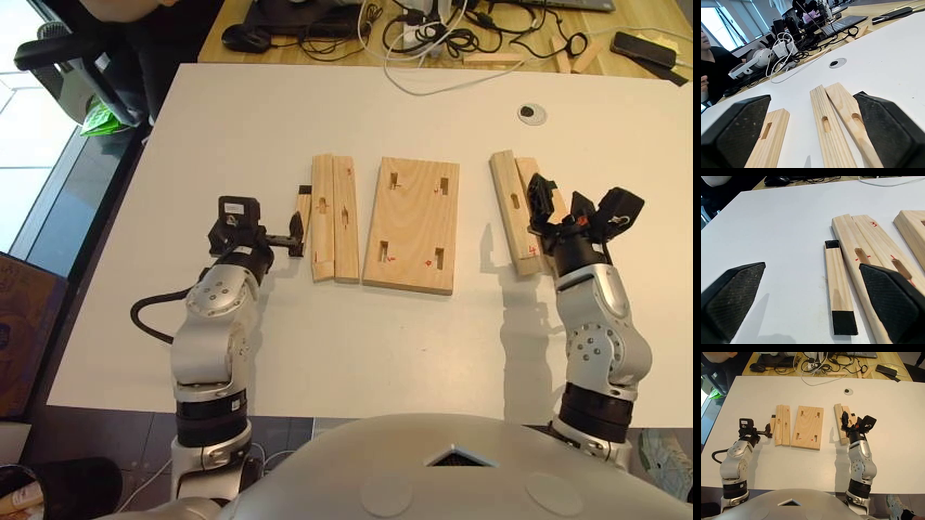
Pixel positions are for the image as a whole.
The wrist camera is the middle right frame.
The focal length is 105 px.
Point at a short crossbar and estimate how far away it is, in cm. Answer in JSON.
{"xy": [839, 287], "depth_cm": 13.6}
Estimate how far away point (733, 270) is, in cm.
6.6
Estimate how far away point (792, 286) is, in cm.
15.3
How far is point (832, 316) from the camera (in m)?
0.118
